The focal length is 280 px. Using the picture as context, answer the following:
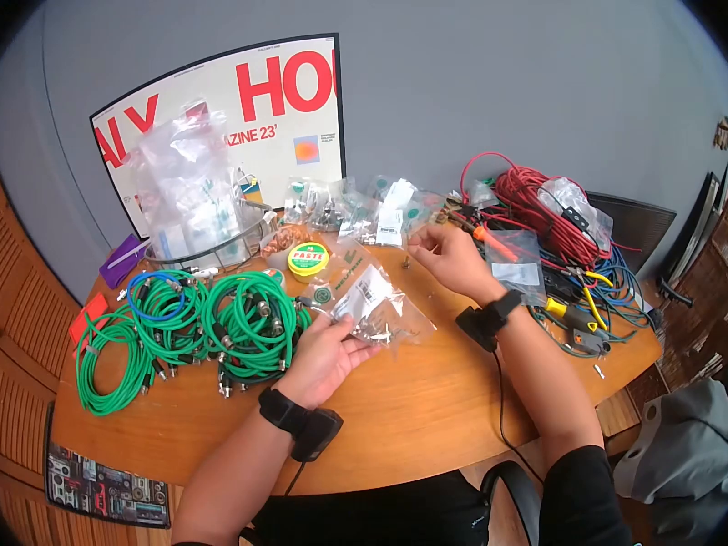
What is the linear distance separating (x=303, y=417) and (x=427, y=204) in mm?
499

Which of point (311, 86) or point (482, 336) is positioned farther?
point (311, 86)

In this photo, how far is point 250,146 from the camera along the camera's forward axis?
1.696 ft

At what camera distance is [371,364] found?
39.0 centimetres

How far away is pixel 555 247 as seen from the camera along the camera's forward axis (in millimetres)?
469

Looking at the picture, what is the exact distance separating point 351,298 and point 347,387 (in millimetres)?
126

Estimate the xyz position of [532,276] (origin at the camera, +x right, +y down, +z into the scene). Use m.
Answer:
(0.320, 0.003, 0.461)

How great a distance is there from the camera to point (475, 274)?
0.34 meters

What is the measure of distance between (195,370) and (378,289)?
31.3cm

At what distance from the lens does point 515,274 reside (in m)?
0.48

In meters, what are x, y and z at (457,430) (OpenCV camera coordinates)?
(0.125, 0.208, 0.314)

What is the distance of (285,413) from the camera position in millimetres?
264

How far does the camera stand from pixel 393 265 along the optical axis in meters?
0.51

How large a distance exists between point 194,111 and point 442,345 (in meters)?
0.62

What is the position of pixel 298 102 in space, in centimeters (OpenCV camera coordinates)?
(-13.0, -34.2, 47.1)

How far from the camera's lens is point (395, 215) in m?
0.58

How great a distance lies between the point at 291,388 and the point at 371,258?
0.644 feet

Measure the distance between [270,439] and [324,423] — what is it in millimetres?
64

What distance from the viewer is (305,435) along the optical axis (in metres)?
0.27
